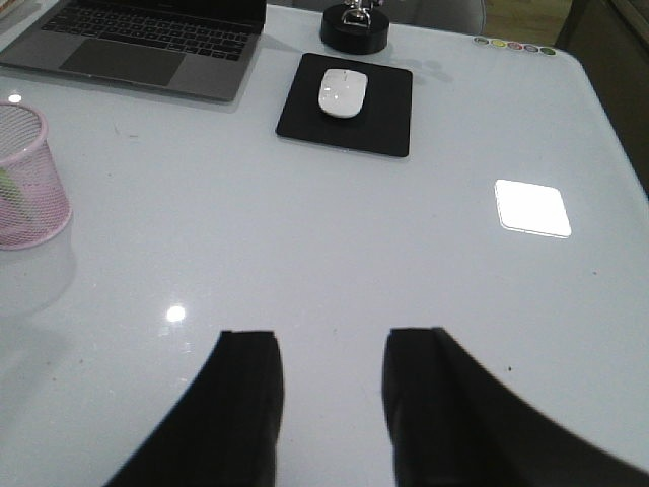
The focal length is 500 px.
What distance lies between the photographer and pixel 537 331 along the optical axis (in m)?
0.45

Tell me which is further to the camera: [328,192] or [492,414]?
[328,192]

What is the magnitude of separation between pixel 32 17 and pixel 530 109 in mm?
726

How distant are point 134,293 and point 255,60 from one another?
0.42 m

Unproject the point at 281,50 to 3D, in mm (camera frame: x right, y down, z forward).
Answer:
(-59, -269, 742)

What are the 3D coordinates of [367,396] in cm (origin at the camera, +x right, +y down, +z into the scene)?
(3.6, 12.9, 39.4)

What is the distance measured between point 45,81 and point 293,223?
37.9cm

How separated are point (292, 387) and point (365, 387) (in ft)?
0.19

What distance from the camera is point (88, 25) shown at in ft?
2.32

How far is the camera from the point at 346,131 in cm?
62.0

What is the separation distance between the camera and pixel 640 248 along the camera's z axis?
54.1 cm

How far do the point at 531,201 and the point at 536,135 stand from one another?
0.14 meters

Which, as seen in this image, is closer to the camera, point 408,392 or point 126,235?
point 408,392

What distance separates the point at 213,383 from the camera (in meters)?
0.09

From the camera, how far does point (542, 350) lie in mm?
440

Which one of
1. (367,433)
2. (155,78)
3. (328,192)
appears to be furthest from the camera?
(155,78)

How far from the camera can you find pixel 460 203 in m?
0.56

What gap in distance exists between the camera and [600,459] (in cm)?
6.7

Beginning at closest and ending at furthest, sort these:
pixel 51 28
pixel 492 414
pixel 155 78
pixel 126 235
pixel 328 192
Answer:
pixel 492 414
pixel 126 235
pixel 328 192
pixel 155 78
pixel 51 28

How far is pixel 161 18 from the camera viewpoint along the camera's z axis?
745 millimetres

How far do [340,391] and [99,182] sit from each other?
12.82 inches

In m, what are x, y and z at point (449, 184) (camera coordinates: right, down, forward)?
(0.148, -0.055, 0.578)

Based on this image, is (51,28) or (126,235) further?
(51,28)
